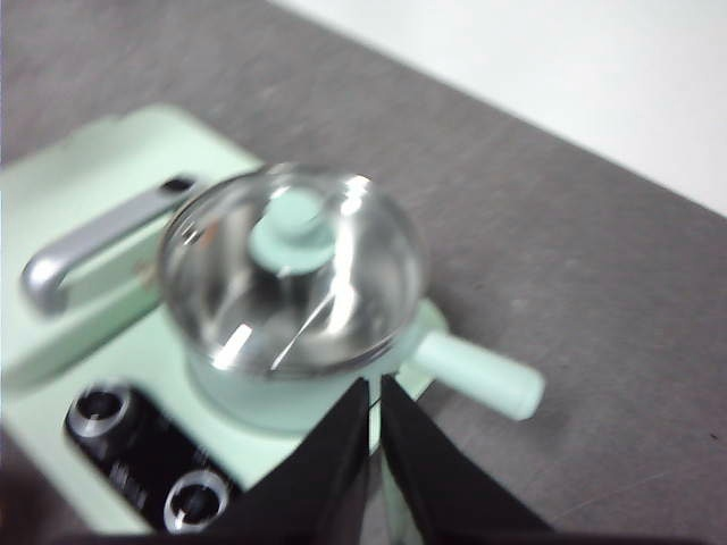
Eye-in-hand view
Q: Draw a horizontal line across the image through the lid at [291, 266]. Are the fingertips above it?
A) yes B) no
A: B
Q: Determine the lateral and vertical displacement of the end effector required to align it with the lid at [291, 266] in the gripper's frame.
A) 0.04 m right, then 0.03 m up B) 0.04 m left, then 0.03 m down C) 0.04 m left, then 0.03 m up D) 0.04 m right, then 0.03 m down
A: B
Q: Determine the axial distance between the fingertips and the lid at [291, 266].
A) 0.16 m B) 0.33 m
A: A
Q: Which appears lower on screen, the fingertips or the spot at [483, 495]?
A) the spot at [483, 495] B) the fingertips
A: A
